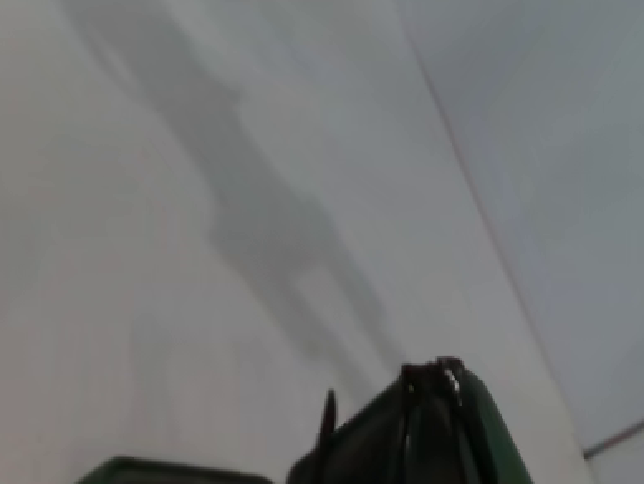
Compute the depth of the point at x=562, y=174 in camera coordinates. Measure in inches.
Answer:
21.3in
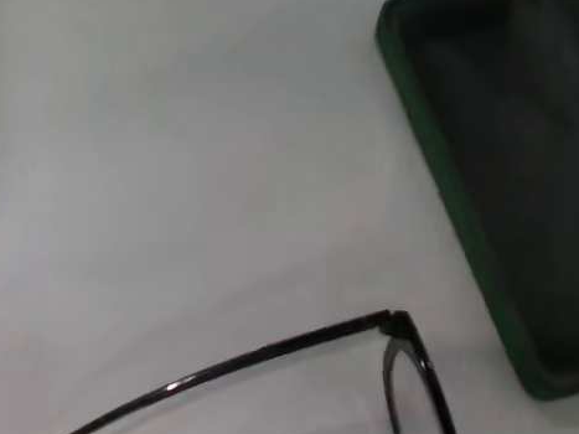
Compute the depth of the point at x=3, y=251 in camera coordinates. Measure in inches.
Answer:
10.5in
